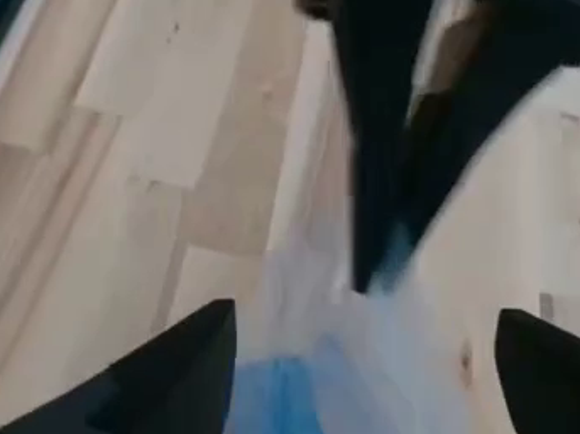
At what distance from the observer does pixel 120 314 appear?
292 mm

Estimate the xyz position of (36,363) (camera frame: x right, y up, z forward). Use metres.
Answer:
(-0.125, -0.073, 0.275)

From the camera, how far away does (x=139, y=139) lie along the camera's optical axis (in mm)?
341

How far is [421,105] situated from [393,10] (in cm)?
2.9

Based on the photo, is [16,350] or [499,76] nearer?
[499,76]

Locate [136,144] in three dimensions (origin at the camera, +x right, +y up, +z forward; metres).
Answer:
(-0.093, 0.044, 0.338)

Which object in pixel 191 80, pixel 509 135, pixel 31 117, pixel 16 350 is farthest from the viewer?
pixel 509 135

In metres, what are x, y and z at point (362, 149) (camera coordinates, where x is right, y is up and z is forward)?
(0.017, 0.015, 0.125)

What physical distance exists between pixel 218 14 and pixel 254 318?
0.726 feet

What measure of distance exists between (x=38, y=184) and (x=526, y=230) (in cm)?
30.6

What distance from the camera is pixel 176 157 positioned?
1.113 feet

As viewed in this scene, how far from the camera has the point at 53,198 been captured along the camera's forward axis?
314mm

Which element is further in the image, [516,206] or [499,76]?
[516,206]

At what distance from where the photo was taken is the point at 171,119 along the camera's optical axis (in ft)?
1.150

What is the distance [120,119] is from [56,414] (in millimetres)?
303

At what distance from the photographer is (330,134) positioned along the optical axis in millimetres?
368

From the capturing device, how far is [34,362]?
275 millimetres

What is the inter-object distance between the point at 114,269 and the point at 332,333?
12.5 centimetres

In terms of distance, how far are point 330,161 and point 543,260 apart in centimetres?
15.6

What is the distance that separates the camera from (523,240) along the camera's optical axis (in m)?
0.359

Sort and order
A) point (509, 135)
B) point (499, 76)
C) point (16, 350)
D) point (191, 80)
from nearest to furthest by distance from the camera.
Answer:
point (499, 76) < point (16, 350) < point (191, 80) < point (509, 135)

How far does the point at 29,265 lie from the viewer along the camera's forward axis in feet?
0.970

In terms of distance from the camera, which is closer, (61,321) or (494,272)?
(61,321)
